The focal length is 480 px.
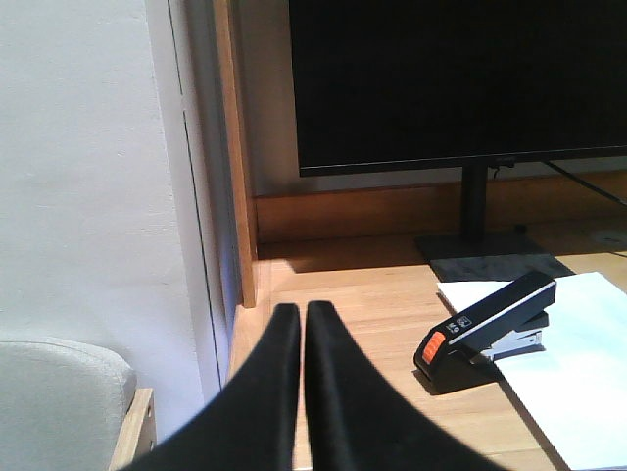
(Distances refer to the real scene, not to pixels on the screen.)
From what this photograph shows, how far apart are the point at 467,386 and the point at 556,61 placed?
1.340ft

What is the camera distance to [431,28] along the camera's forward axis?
0.583 m

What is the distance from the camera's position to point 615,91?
0.611 metres

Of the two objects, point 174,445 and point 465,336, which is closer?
point 174,445

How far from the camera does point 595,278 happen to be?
62.8cm

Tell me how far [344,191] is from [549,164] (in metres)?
0.331

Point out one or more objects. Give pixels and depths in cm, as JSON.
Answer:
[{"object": "paper", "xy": [578, 373], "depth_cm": 45.4}, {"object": "stapler", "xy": [487, 333], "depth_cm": 45.5}]

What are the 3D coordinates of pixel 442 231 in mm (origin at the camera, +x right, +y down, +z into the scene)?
(243, 24, 840)

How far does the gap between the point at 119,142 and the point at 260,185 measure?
0.330m

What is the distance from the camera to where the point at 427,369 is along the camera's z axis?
17.95 inches

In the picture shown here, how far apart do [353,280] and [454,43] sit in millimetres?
335

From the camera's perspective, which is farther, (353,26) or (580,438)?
(353,26)

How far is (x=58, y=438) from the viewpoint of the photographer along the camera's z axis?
57.6cm

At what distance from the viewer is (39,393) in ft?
1.910

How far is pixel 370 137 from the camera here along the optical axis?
0.619 metres

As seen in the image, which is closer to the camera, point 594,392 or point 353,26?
point 594,392

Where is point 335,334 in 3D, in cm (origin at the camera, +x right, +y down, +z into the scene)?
(0.7, 2.4, 9.8)

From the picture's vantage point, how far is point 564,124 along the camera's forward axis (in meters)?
0.621
